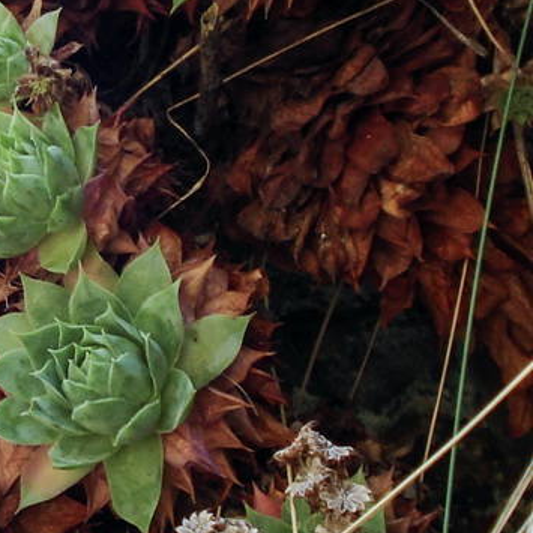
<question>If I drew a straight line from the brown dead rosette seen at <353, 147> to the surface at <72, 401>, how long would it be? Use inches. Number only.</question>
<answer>3.4</answer>
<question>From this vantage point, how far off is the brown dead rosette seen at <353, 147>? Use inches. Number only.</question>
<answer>12.2</answer>
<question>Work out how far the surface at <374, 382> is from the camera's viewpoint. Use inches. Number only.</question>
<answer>13.2</answer>
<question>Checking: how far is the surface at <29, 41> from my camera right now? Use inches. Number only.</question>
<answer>12.7</answer>
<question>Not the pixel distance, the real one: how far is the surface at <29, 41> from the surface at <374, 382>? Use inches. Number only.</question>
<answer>4.7</answer>
